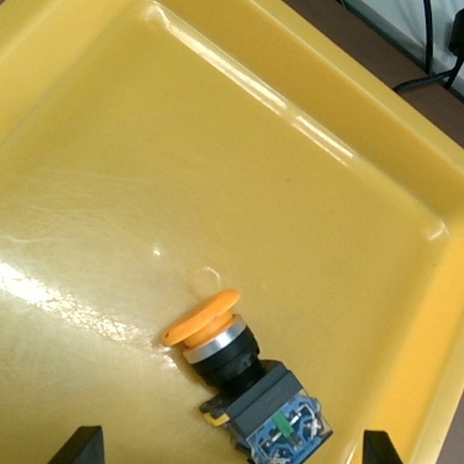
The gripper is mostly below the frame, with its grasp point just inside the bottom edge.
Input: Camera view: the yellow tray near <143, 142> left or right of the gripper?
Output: left
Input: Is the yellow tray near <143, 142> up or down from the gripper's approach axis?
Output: up
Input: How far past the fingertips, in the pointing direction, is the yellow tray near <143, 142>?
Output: 8cm
